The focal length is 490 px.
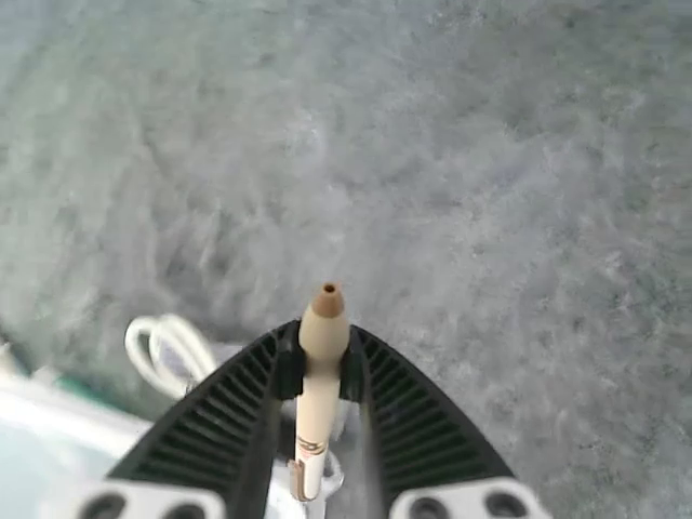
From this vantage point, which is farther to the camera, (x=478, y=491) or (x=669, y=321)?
(x=669, y=321)

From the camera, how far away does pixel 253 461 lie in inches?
3.43

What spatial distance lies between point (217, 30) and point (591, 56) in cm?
18.0

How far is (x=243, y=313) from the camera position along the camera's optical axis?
263mm

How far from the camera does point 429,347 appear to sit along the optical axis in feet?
0.815

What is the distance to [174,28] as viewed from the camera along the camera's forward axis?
0.830ft

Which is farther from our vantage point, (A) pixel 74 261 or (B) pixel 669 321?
(A) pixel 74 261

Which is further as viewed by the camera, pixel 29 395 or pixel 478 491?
pixel 29 395

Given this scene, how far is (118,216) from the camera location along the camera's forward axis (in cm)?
26.9

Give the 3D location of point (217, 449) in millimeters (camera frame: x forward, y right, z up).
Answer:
(87, -25, -33)

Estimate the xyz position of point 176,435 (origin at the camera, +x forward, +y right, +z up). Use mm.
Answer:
(87, -32, -31)

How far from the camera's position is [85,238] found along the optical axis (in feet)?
0.900

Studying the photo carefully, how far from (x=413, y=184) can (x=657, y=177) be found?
0.361ft

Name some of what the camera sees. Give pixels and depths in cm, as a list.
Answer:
- beige pen (317, 399): 13.7 cm

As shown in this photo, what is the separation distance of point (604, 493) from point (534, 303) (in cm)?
10.1

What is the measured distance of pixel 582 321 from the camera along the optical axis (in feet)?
0.769

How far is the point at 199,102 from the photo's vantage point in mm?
254

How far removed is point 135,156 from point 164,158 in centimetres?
1.7
